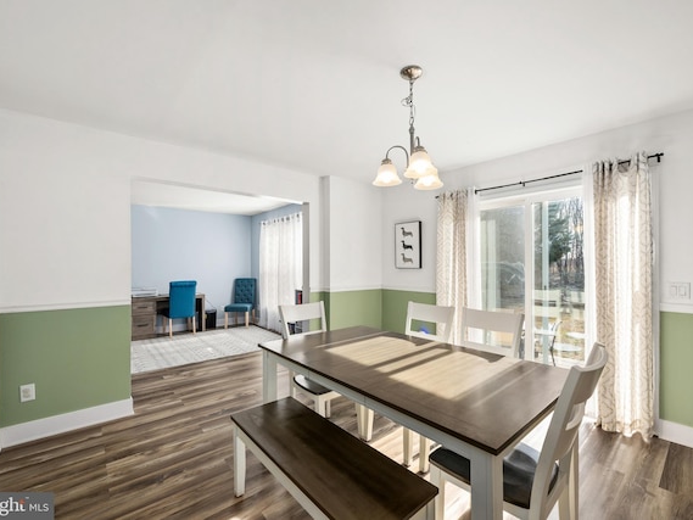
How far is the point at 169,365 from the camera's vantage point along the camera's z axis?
4343 mm

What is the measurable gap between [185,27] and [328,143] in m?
1.61

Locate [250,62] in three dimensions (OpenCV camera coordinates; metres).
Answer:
(-0.54, -1.12, 1.89)

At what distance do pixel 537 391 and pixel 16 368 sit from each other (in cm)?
347

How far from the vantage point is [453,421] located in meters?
1.13

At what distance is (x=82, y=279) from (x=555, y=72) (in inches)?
147

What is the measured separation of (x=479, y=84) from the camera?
2043 millimetres

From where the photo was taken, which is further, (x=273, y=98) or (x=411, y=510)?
(x=273, y=98)

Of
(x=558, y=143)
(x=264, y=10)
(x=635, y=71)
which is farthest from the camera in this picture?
(x=558, y=143)

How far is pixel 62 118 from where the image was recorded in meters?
2.68

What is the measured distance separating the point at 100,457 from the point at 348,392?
6.61ft

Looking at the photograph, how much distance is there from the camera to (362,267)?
457 cm

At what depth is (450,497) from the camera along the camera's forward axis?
6.10ft

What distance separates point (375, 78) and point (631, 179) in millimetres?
2170

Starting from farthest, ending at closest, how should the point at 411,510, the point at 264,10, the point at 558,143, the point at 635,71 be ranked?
1. the point at 558,143
2. the point at 635,71
3. the point at 264,10
4. the point at 411,510

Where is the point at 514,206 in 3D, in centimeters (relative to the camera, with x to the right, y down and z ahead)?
(175, -56, 334)

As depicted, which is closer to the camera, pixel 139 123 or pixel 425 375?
pixel 425 375

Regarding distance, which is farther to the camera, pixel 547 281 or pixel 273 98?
pixel 547 281

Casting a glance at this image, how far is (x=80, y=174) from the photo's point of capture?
2807mm

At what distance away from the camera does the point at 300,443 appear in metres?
1.58

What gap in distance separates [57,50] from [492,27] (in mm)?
2238

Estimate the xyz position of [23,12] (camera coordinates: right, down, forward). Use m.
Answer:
(-1.44, -1.11, 1.54)

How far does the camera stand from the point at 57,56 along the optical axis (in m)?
1.86
